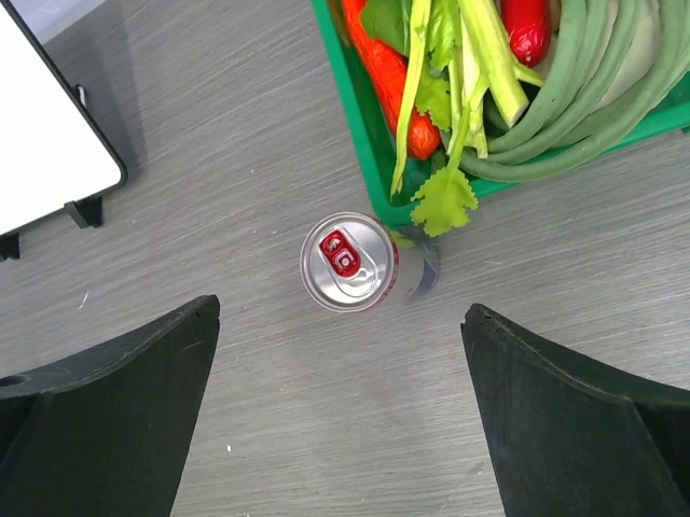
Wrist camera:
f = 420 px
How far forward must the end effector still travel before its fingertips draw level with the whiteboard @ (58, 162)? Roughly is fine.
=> About 0.26 meters.
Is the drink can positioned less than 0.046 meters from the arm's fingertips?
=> no
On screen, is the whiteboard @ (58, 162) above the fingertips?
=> Yes.
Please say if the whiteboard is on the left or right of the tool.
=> My answer: left.
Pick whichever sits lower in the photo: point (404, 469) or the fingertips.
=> Point (404, 469) is lower in the photo.
